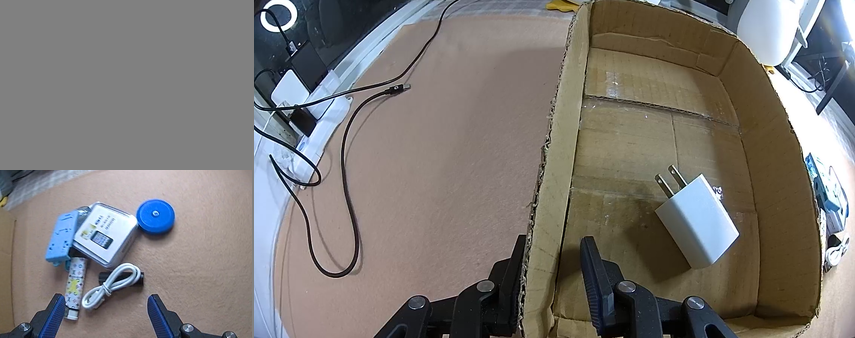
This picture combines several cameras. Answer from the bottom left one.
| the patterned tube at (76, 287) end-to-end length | 8 centimeters. |
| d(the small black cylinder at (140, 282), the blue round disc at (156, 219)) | 8 centimeters. |
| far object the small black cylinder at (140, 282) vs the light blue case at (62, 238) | The light blue case. |
